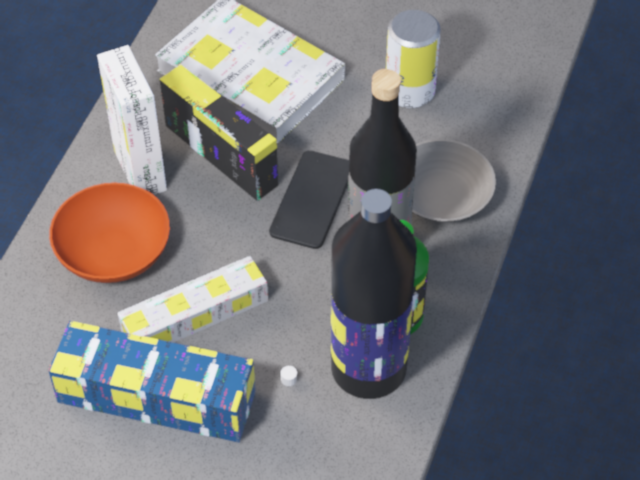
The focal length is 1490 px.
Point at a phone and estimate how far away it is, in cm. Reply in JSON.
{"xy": [311, 200], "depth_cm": 185.4}
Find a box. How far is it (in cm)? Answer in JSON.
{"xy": [220, 132], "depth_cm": 182.3}
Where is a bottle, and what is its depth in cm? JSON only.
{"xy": [372, 299], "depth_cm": 153.1}
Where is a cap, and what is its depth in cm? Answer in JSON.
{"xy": [288, 376], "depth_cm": 169.5}
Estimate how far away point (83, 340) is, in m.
1.658
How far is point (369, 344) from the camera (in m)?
1.600
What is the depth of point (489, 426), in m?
2.468
